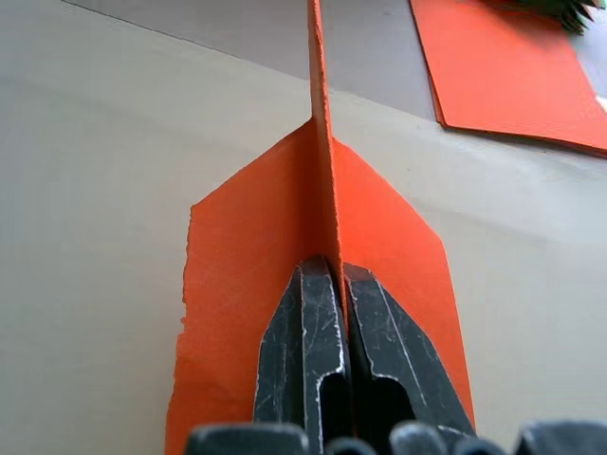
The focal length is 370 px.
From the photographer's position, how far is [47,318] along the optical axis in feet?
0.41

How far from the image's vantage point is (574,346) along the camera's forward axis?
0.18 m

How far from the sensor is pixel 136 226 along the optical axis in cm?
14.3

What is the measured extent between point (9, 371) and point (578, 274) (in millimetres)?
262

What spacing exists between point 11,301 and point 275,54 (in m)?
0.17

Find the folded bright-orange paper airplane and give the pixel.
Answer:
[380,228]

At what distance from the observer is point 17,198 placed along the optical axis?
0.453 feet

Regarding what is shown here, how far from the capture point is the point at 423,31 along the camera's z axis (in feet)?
0.84

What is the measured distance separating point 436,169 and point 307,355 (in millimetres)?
171

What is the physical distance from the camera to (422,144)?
21.1cm

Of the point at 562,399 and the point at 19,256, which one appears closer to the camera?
the point at 19,256

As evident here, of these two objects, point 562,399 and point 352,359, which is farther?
point 562,399

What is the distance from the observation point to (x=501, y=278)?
0.606ft

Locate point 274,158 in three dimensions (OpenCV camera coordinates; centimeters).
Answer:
(-1.1, -2.4, 13.4)

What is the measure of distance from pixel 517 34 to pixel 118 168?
0.993 ft

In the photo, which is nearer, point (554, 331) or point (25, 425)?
point (25, 425)

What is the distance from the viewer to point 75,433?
0.11 m

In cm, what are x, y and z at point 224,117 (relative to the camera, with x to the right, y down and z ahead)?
(-3.9, -5.3, 18.0)
